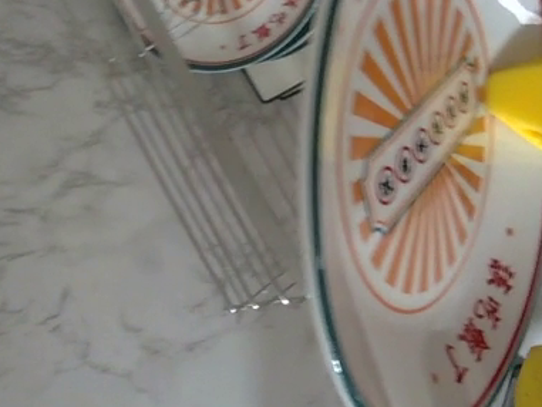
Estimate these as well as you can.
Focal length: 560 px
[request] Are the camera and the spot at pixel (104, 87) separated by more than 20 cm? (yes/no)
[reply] yes
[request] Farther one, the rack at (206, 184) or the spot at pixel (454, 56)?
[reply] rack at (206, 184)
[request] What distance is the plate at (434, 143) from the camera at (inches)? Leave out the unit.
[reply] 8.4
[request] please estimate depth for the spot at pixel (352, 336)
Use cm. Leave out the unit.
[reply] 16.2
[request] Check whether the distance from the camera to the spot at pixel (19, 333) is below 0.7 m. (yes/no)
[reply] yes
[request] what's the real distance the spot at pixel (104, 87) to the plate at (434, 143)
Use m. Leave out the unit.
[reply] 0.292
